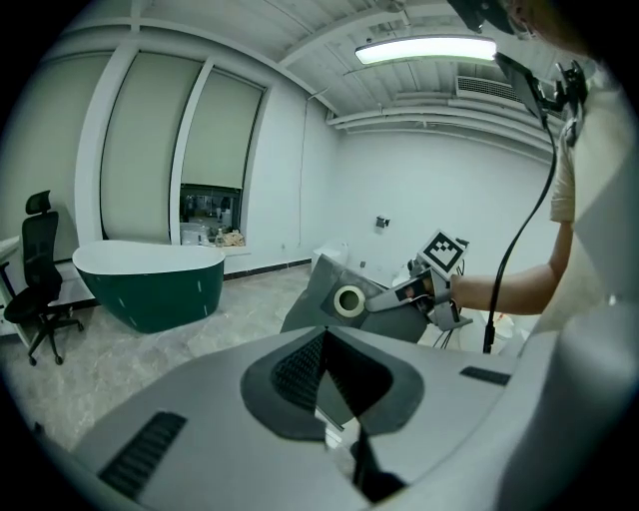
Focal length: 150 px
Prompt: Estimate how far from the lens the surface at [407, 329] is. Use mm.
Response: 230 mm

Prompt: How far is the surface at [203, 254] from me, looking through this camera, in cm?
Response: 126.0 cm

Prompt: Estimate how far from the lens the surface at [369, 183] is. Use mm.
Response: 2197 mm

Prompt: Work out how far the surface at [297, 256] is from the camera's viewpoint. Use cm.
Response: 257.6 cm

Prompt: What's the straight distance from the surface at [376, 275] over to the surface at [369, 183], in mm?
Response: 1486 mm

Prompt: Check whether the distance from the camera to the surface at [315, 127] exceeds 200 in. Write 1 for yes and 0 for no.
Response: 0

